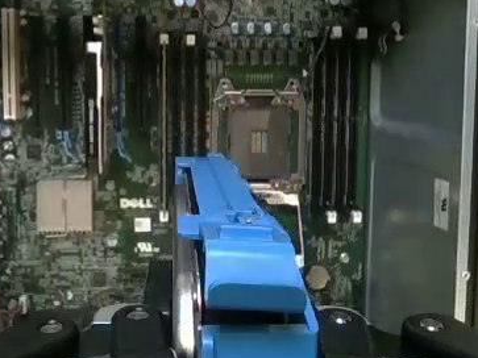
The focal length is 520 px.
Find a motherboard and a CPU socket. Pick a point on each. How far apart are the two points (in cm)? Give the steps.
Motherboard: at (202, 29), depth ≈ 40.8 cm
CPU socket: at (258, 121), depth ≈ 41.7 cm
Difference in the image plane ≈ 8.5 cm
Depth difference = 41.7 − 40.8 = 0.9 cm
Distance = √(difference in the image plane² + depth difference²) = √(8.5² + 0.9²) = 8.5 cm
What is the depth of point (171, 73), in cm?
40.9
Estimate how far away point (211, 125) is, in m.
0.415
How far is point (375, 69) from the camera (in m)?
0.415
